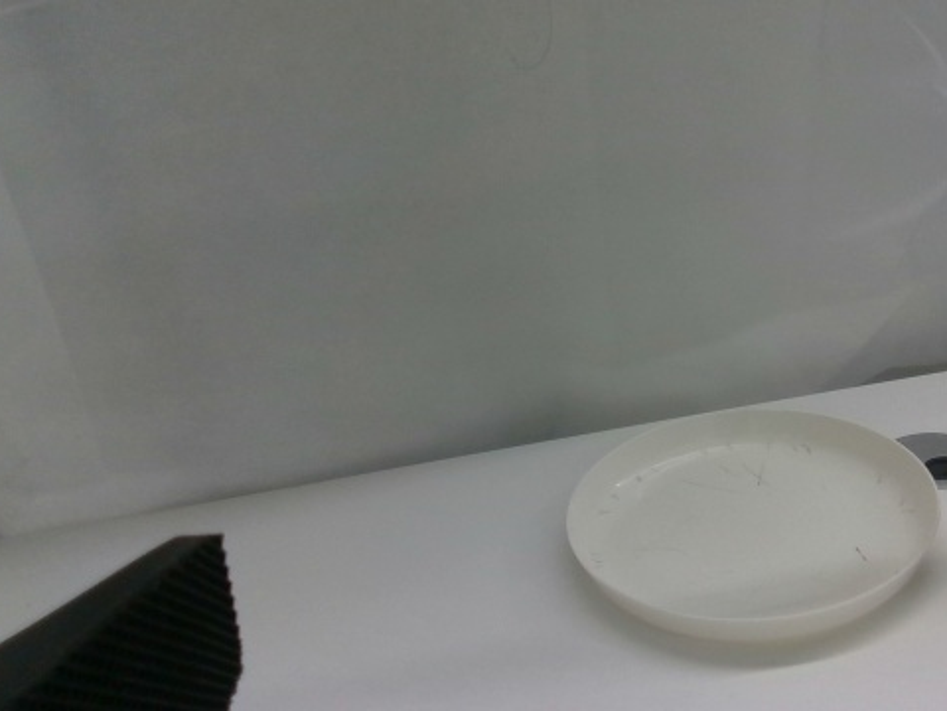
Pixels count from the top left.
Suppose you drive the end effector forward by 20 cm. Would you still come up short of the white bowl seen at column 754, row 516? Reply YES or NO.

YES.

You're trying to reach the white bowl. Move left or right?

Right.

